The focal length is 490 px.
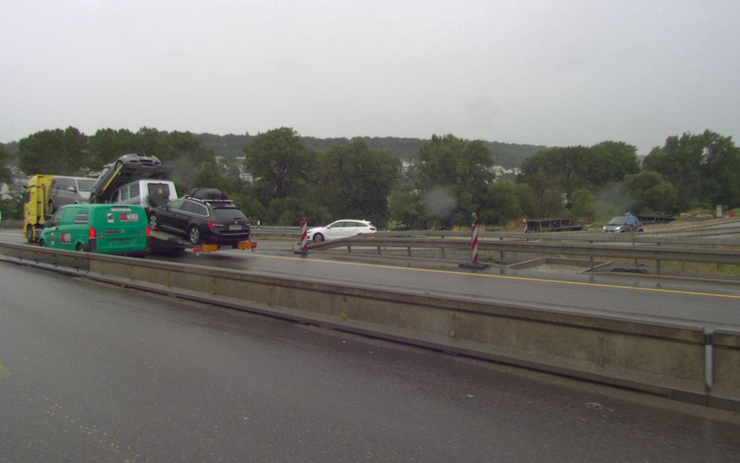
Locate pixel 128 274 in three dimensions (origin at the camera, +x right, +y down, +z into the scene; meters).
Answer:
(-5.06, 0.88, 10.04)

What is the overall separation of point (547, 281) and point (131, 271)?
29.1ft

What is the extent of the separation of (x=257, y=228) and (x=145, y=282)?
21.5 ft

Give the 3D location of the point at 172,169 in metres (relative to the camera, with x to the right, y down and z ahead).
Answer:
(-8.36, -2.52, 20.13)

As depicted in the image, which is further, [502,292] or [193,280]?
[502,292]

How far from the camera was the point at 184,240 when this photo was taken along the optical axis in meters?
16.5

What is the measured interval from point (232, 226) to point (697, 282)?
40.2 feet

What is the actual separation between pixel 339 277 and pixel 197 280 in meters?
4.21

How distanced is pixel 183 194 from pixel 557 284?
48.1 ft

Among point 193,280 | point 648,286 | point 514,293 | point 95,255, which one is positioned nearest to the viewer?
point 193,280

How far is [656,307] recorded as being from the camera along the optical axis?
1197cm

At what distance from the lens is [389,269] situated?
1368 cm

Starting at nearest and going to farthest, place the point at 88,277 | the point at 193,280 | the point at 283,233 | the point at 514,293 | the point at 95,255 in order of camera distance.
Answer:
the point at 193,280
the point at 514,293
the point at 88,277
the point at 95,255
the point at 283,233

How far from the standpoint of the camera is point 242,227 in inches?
611

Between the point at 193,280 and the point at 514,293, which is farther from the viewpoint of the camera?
the point at 514,293

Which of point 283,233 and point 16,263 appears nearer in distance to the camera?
point 16,263

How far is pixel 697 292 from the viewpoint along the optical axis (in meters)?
9.61

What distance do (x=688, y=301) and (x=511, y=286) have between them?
14.7 feet

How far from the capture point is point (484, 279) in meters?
11.6

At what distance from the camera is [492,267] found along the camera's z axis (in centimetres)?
1384

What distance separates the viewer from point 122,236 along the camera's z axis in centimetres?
1361

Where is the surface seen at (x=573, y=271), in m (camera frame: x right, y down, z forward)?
(6.18, 1.16, 15.40)

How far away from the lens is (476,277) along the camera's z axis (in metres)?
11.8
